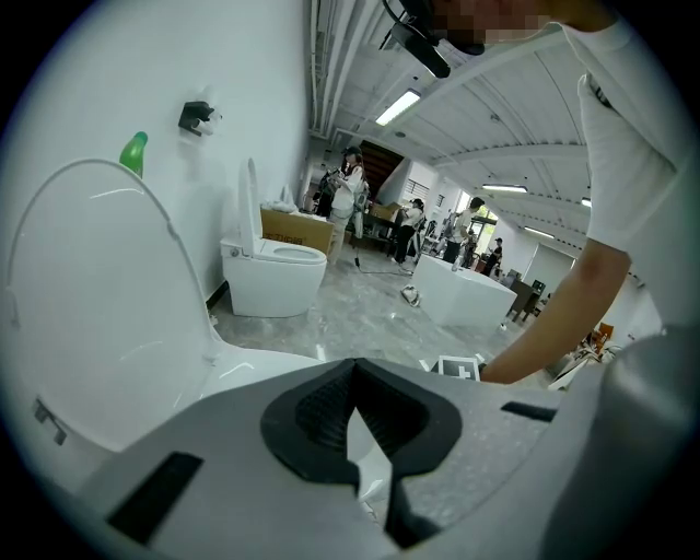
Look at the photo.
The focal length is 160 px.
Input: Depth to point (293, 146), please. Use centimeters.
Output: The camera is 232.3 centimeters from point (293, 146).
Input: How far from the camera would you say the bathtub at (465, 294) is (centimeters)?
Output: It's 154.5 centimeters away.
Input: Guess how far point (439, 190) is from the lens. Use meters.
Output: Its depth is about 3.909 meters.
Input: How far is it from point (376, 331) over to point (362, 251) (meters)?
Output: approx 2.717 meters
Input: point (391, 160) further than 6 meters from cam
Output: no
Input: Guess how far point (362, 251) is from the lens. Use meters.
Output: The depth is 3.782 meters.
